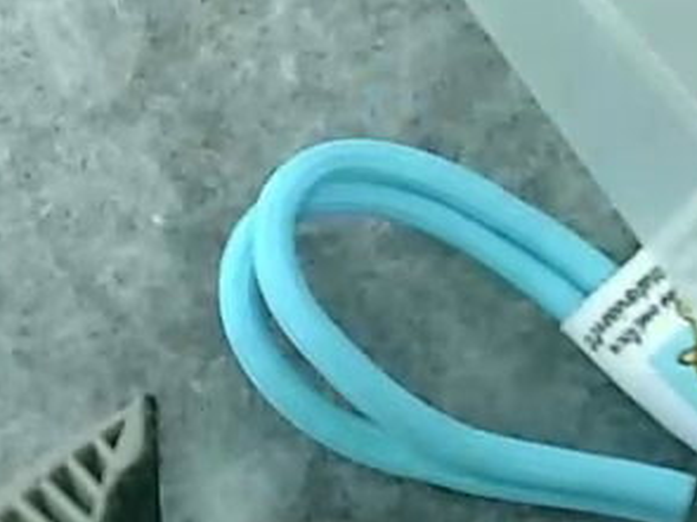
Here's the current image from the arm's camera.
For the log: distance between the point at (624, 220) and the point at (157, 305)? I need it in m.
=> 0.071 m.
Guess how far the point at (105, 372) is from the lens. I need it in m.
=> 0.156 m.
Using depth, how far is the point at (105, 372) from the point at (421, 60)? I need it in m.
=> 0.067 m.
